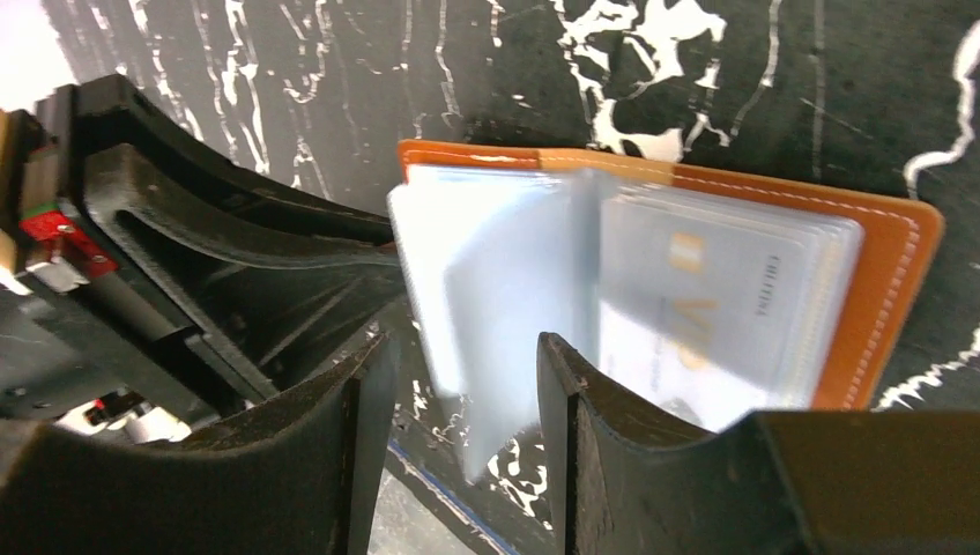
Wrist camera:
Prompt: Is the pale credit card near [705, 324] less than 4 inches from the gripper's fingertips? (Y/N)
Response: Y.

